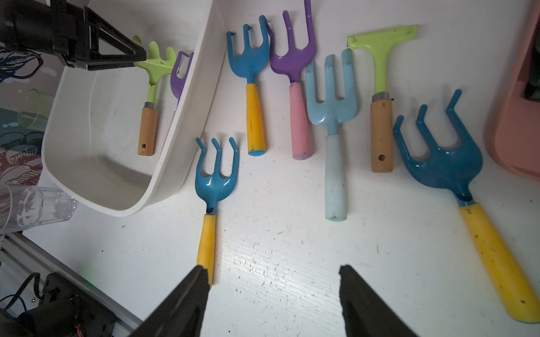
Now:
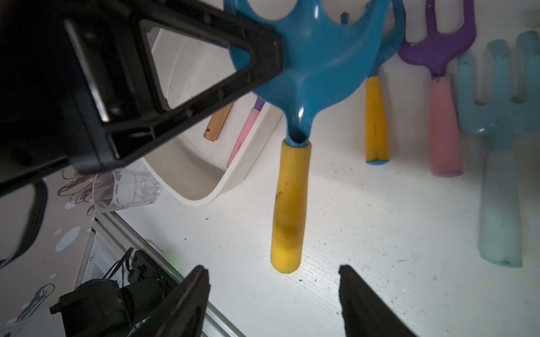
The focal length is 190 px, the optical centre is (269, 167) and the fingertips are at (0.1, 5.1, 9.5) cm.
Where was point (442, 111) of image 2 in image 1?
[294, 108]
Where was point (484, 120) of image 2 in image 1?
[321, 113]
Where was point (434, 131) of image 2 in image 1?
[291, 124]
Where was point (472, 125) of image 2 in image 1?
[315, 118]
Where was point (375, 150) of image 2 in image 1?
[252, 142]
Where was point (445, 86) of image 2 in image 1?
[297, 89]
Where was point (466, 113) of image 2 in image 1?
[311, 109]
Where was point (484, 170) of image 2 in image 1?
[326, 152]
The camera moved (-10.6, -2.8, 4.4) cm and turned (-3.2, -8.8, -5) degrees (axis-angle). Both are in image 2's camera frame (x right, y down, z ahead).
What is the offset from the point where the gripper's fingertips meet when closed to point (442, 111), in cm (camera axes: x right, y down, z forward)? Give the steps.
Same point in image 1: (294, 108)
Lens distortion: small
Without the rotation = (294, 108) rotated by (3.2, 8.8, 5) degrees = (331, 98)
Disparity in x = 331 - 442 = -111 px
Pixels from centre = 331 - 269 = 62 px
Depth = (focal length * move right - pixels from centre * move ahead) / disparity = (190 * (-10.6) - 62 * 4.4) / (-111) = (-2014 - 272.8) / (-111) = -2286.8 / (-111) = 20.6 cm
Right of the camera ~ 18.9 cm
Down from the camera ~ -5.6 cm
From the fingertips = (right, down, depth) - fingertips = (18.9, -5.6, 20.6) - (0.1, 5.1, 9.5) = (18.8, -10.7, 11.1) cm
Would closing now pinch that exact spot? no
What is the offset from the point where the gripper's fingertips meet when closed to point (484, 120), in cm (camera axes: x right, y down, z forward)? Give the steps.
Same point in image 1: (321, 113)
Lens distortion: small
Without the rotation = (321, 113) rotated by (3.2, 8.8, 5) degrees = (361, 104)
Disparity in x = 361 - 484 = -123 px
Pixels from centre = 361 - 269 = 92 px
Depth = (focal length * move right - pixels from centre * move ahead) / disparity = (190 * (-10.6) - 92 * 4.4) / (-123) = (-2014 - 404.8) / (-123) = -2418.8 / (-123) = 19.7 cm
Right of the camera ~ 22.5 cm
Down from the camera ~ -4.6 cm
From the fingertips = (right, down, depth) - fingertips = (22.5, -4.6, 19.7) - (0.1, 5.1, 9.5) = (22.4, -9.7, 10.2) cm
Would closing now pinch that exact spot? no
